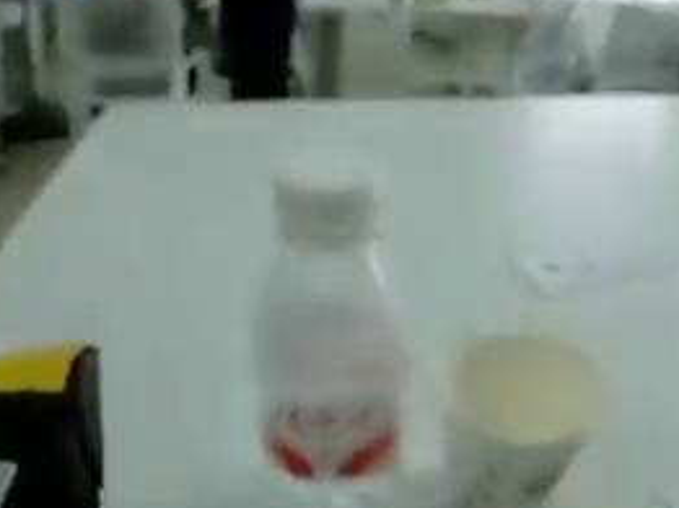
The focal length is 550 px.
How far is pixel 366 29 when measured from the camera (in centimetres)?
286.0

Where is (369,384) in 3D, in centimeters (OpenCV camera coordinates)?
(0.9, 4.2, 17.4)

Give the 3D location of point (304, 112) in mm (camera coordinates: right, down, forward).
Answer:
(-56, -218, 840)

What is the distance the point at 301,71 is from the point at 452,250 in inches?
107.94

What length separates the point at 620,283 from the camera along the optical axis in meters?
0.41

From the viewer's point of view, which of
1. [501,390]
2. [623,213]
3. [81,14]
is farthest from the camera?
[81,14]

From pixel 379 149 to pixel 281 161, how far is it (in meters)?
0.14

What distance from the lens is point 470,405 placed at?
212 millimetres

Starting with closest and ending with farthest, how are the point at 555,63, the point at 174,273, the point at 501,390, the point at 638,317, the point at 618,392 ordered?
the point at 501,390 < the point at 618,392 < the point at 638,317 < the point at 174,273 < the point at 555,63

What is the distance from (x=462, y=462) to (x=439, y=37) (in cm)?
324.3

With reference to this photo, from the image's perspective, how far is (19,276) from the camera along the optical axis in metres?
0.40

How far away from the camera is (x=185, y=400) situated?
0.31 metres

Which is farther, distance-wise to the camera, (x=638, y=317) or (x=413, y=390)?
(x=638, y=317)

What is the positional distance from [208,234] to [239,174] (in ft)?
0.47

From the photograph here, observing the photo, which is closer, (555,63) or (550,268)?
(550,268)

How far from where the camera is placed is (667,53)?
2.07m

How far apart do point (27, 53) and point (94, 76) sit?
115.1 cm

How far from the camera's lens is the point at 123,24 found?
202.4 centimetres

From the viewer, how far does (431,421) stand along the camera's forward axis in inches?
11.79

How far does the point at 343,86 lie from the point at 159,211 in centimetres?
264.5

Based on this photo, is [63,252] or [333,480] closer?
[333,480]

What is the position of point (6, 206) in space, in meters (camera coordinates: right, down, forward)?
(-1.525, -0.120, 2.190)

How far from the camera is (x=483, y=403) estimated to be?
0.702ft
